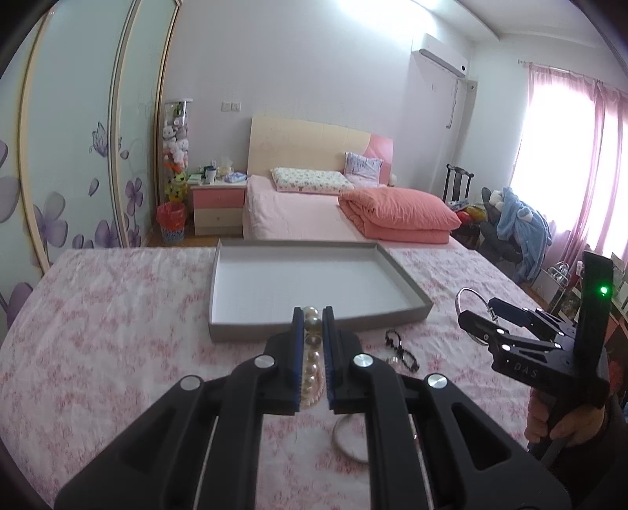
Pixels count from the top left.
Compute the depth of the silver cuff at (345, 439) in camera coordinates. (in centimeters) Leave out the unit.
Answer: 18.4
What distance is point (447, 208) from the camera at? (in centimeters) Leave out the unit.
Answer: 140.9
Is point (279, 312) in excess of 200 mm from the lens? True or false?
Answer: true
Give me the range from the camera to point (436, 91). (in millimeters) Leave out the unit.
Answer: 2154
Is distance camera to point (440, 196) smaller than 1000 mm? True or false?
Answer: false
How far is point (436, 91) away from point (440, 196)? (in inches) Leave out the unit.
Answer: 55.3
